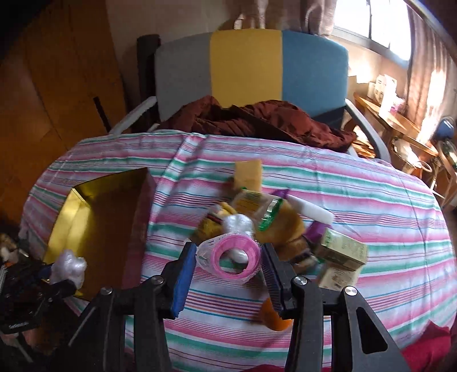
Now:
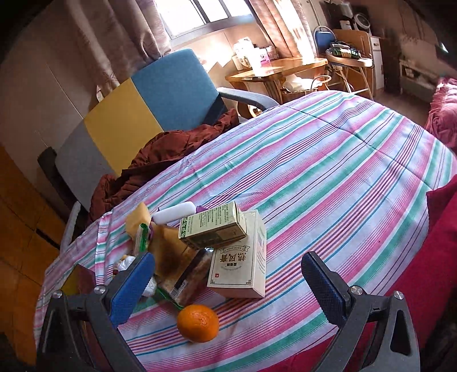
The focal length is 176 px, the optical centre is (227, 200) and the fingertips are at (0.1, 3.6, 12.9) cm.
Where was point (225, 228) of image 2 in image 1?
[355, 261]
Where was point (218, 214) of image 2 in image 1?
[356, 248]
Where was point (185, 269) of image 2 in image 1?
[289, 260]
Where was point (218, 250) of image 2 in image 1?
[333, 269]
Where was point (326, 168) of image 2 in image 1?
[399, 253]
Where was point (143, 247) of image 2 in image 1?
[270, 221]
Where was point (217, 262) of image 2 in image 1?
[329, 277]
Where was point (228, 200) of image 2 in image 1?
[336, 222]
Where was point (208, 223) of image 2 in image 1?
[348, 249]
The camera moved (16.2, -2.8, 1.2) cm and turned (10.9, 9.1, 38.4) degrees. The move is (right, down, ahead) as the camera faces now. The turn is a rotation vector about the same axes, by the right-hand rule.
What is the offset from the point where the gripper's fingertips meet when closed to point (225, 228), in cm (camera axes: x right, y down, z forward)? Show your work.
In image 1: (355, 261)
Lens distortion: too large to triangulate
Depth ~ 17.7 cm
Right of the camera = (x - centre x) * depth / focal length = (225 - 227) * 17.7 / 176 = -0.2 cm
Down from the camera = (y - centre y) * depth / focal length = (228 - 200) * 17.7 / 176 = 2.8 cm
Offset = (right, down, depth) - fingertips = (-0.2, 2.8, 17.7) - (0.1, 3.6, 12.9) = (-0.3, -0.8, 4.8) cm
Would closing now pinch that exact spot? no
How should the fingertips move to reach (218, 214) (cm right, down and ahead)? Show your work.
In image 1: (356, 248)
Lens distortion: too large to triangulate
Depth ~ 18.5 cm
Right of the camera = (x - centre x) * depth / focal length = (218 - 227) * 18.5 / 176 = -0.9 cm
Down from the camera = (y - centre y) * depth / focal length = (214 - 200) * 18.5 / 176 = 1.5 cm
Offset = (right, down, depth) - fingertips = (-0.9, 1.5, 18.5) - (0.1, 3.6, 12.9) = (-1.0, -2.1, 5.6) cm
Would closing now pinch that exact spot? no
